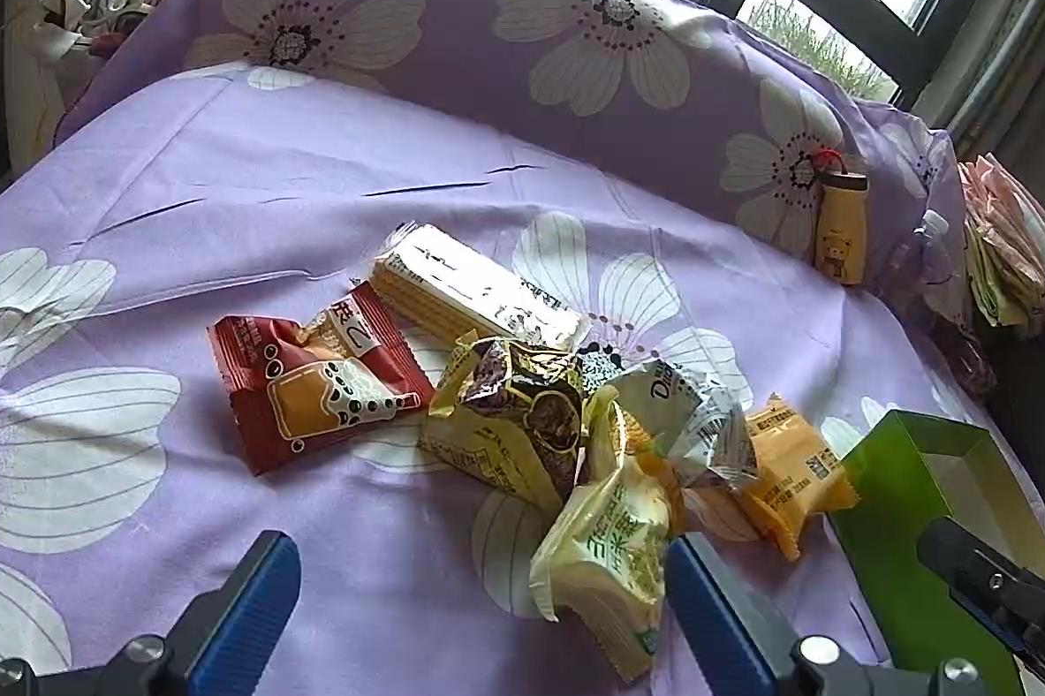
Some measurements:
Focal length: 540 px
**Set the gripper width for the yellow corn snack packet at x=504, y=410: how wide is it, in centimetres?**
roughly 5.6 centimetres

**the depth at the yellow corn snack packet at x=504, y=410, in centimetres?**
roughly 17.2 centimetres

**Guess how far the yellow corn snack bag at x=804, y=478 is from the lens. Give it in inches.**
roughly 9.1 inches

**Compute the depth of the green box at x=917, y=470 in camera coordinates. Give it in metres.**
roughly 0.213 metres

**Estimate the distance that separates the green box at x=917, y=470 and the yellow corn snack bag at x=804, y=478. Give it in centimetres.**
roughly 6.8 centimetres

